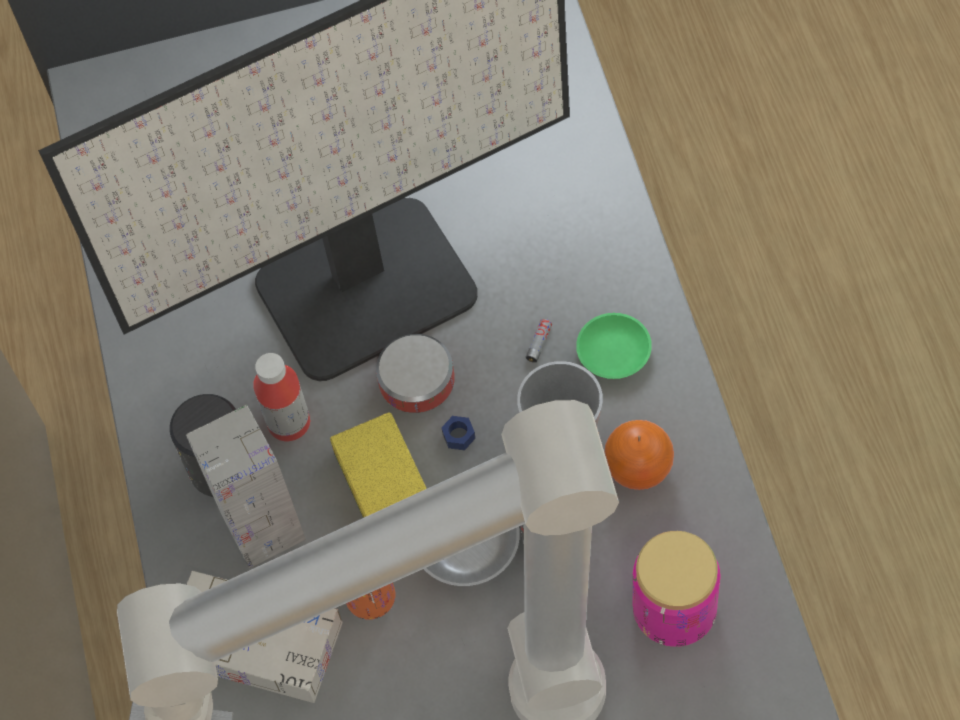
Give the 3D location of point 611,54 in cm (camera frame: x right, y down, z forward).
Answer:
(23.2, -54.0, 350.4)

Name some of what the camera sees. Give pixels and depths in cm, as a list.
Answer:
- bowl [614, 345]: 220.6 cm
- can [415, 373]: 217.1 cm

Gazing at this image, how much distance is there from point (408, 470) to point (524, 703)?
287 mm

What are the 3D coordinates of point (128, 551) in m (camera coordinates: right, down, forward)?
(-0.551, 0.300, 3.110)

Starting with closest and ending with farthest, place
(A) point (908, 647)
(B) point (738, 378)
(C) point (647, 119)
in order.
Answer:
(A) point (908, 647) < (B) point (738, 378) < (C) point (647, 119)

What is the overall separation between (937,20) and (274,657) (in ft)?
6.567

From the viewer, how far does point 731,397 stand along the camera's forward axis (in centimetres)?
316.7

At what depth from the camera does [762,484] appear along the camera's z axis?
121.71 inches

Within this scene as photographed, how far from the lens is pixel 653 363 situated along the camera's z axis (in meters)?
2.197

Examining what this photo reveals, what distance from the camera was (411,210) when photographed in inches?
90.64

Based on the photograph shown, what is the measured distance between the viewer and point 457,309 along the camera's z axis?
7.333ft

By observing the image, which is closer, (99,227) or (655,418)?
(99,227)

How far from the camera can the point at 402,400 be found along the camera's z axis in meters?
2.161

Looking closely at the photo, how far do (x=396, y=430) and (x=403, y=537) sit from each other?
0.559 meters

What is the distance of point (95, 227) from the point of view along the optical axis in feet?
6.294

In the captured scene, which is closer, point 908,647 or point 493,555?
point 493,555

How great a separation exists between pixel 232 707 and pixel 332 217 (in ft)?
1.715

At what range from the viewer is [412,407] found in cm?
217.1
